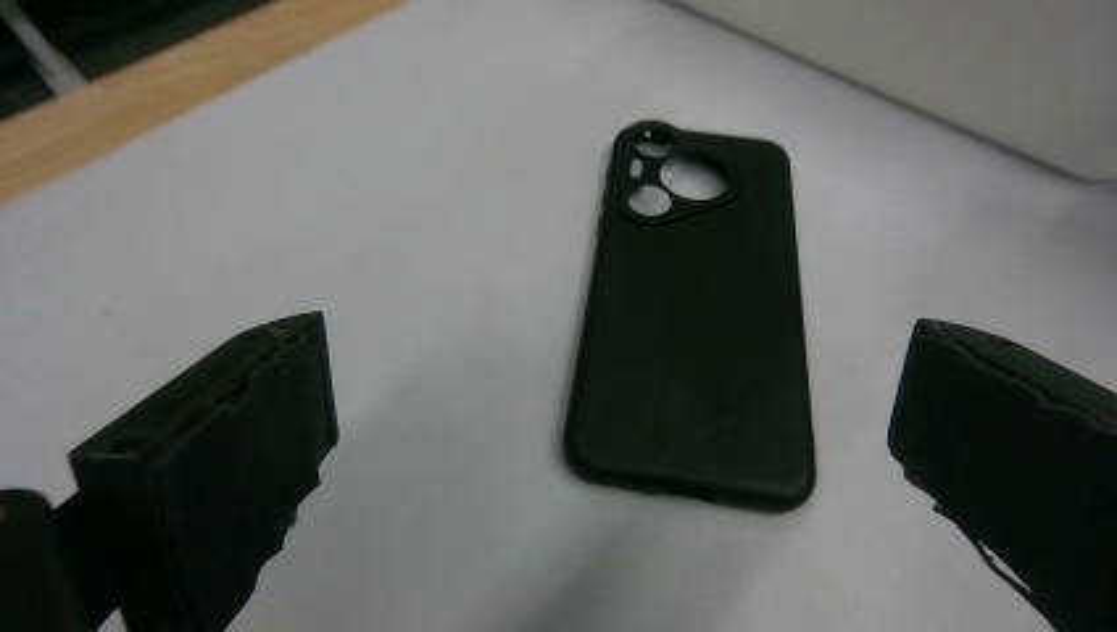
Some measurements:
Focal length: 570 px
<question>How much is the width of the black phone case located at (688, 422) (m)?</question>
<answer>0.075 m</answer>
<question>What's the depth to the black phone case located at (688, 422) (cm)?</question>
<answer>17.9 cm</answer>
